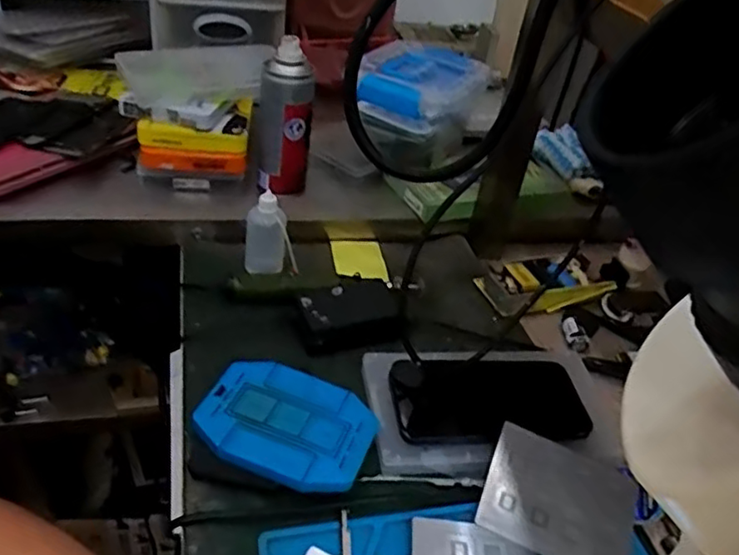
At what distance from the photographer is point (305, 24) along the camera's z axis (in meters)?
0.786

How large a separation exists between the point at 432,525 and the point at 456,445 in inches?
2.41

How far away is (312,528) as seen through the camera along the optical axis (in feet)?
1.305

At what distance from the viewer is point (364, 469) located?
0.431m

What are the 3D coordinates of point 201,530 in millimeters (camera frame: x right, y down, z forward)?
(-103, 155, 389)

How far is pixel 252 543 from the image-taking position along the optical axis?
389mm

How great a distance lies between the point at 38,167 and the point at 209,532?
0.406 metres

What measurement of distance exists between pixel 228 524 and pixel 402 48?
21.34 inches

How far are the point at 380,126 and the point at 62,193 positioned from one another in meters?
0.327

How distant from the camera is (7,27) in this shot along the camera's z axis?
770 mm

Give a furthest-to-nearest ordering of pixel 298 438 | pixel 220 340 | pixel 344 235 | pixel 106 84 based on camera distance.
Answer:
pixel 106 84 > pixel 344 235 > pixel 220 340 > pixel 298 438

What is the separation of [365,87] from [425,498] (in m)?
0.424

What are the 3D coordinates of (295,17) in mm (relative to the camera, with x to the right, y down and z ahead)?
(-91, -318, 776)

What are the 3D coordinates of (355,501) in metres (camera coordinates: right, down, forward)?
(-0.009, 0.146, 0.414)

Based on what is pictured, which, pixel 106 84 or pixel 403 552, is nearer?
pixel 403 552

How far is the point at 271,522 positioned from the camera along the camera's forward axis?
400 mm

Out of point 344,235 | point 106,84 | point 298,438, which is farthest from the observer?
point 106,84

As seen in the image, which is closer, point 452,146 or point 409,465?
point 409,465

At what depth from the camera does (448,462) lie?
44.3cm

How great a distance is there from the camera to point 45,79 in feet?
2.562

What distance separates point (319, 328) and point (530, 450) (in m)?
0.185

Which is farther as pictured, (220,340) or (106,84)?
(106,84)

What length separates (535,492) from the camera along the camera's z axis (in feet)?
1.393
